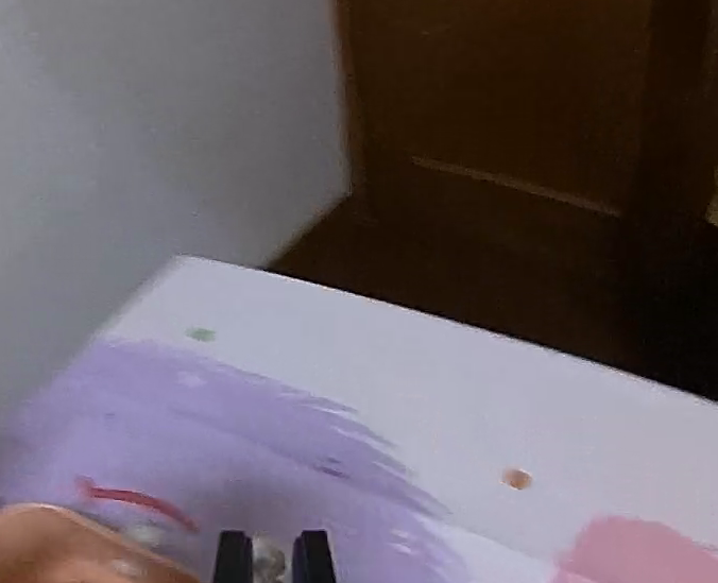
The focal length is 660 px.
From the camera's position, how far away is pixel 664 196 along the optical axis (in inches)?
53.95

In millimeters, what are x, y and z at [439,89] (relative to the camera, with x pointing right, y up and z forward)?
(200, 487, 1509)

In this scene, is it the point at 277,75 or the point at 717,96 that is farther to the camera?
the point at 277,75

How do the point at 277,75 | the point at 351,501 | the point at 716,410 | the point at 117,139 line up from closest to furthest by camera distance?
the point at 351,501 < the point at 716,410 < the point at 117,139 < the point at 277,75

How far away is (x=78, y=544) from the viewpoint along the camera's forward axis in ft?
0.901

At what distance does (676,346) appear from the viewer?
4.392ft

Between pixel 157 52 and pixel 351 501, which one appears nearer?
pixel 351 501

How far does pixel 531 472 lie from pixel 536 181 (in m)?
1.282

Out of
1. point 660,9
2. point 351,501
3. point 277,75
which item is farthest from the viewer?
point 277,75

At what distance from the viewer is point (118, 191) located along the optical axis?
3.431 ft

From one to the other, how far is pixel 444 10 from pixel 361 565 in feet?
4.414

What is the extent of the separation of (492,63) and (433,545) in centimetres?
130.0

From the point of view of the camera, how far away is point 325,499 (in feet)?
1.078

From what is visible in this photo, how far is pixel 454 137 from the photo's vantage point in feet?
5.139

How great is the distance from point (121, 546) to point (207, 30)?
1080mm

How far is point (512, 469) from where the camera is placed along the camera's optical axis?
0.341 metres

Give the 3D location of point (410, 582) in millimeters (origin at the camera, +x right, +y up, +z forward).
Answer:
(28, -137, 288)

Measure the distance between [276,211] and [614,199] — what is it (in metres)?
0.796

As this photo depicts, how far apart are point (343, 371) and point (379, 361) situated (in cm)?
2.4

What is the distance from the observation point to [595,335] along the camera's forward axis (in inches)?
58.62

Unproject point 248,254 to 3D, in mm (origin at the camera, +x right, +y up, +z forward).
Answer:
(-250, 86, 1460)

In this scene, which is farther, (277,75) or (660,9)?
(277,75)

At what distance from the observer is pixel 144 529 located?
0.312m
